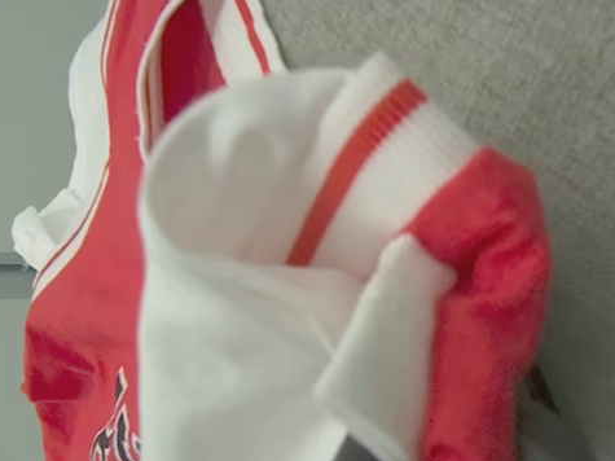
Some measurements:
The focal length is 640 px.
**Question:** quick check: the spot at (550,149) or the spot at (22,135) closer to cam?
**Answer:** The spot at (550,149).

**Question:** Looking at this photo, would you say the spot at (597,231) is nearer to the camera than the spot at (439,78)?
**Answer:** Yes.

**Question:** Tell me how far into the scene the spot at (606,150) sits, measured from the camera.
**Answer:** Approx. 8.6 centimetres.

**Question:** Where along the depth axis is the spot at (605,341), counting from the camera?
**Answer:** Approx. 8.8 centimetres.

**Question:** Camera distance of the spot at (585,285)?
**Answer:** Approx. 9.0 centimetres.

